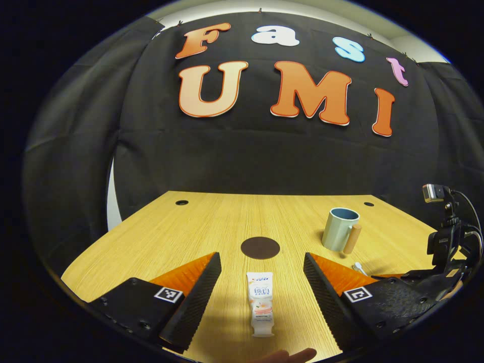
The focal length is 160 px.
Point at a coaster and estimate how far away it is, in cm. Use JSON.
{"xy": [260, 247], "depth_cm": 38.8}
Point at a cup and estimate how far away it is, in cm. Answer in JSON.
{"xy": [340, 229], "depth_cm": 33.2}
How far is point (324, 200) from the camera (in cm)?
73.4
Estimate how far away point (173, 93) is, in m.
0.558
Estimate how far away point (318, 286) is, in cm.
10.0
